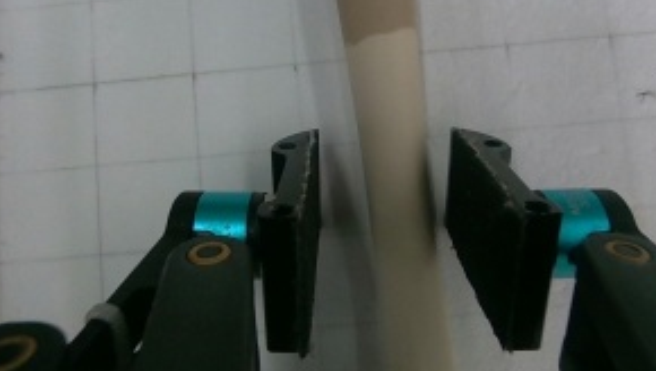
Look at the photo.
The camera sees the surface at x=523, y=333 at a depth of 0.070 m.
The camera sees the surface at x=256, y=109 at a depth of 0.113 m.
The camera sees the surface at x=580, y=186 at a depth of 0.109 m.
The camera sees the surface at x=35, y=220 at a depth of 0.114 m.
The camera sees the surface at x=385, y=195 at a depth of 0.091 m.
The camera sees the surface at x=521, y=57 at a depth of 0.110 m.
